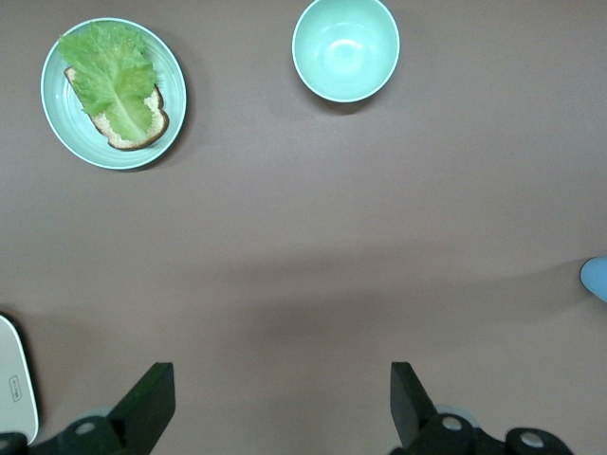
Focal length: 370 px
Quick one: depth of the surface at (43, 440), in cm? About 60.2 centimeters from the camera.
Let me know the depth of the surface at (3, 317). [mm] Close to 555 millimeters.
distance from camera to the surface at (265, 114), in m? Close to 0.520 meters.
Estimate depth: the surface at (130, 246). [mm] Depth: 551 millimeters.
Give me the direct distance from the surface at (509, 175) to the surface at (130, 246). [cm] About 57.0 centimeters, straight-line.
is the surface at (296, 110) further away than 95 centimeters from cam no
